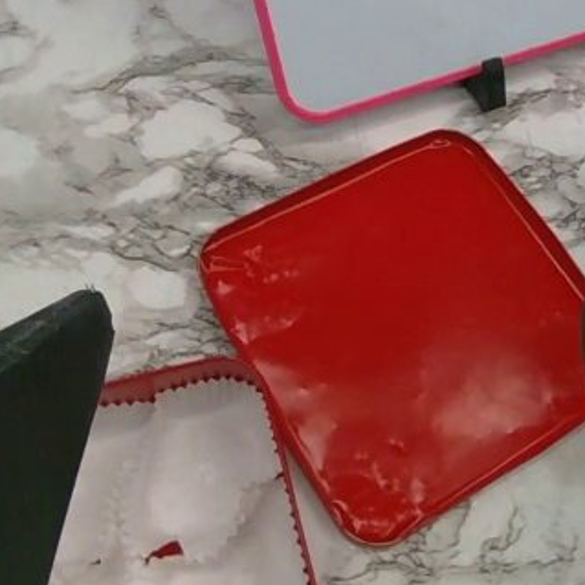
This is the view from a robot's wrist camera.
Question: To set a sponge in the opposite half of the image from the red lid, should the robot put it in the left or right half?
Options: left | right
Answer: left

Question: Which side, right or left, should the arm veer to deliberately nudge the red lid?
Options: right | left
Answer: right

